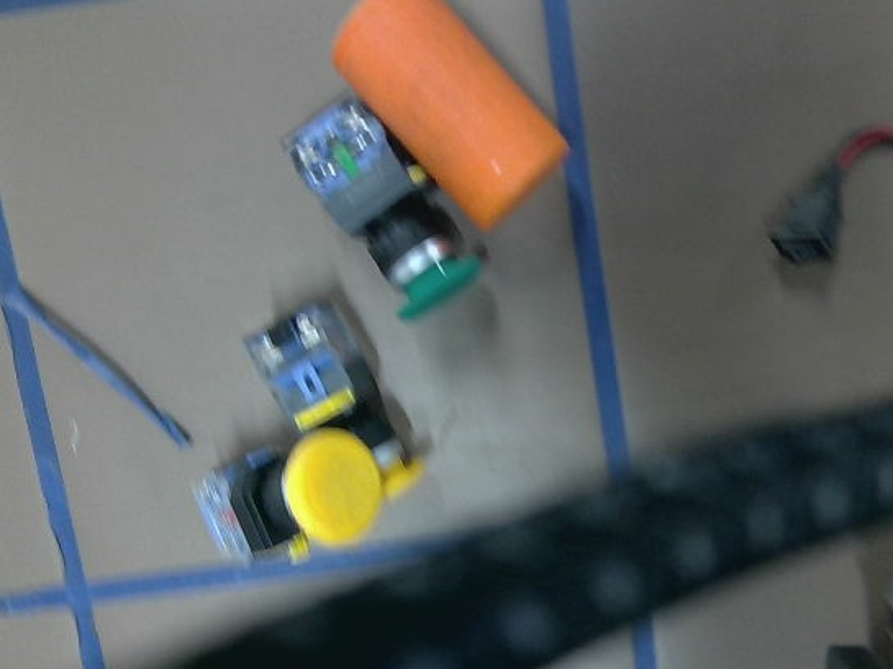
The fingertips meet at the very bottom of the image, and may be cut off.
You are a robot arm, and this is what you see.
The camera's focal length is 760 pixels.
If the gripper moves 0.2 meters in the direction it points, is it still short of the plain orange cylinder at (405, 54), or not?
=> Nope.
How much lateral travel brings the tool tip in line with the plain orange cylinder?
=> 0.057 meters left.
